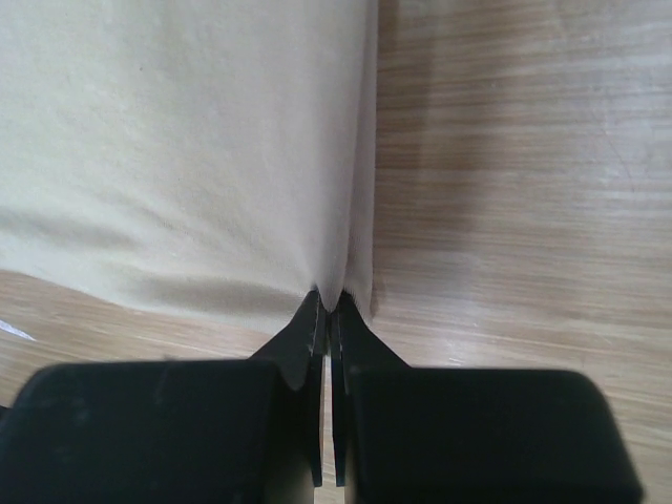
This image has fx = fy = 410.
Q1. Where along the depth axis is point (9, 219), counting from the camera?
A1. Around 19.5 cm

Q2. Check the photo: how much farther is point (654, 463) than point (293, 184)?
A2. Around 2.5 cm

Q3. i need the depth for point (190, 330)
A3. Around 21.2 cm

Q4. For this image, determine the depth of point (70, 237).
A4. Around 18.5 cm

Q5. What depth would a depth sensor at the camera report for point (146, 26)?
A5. Around 11.5 cm

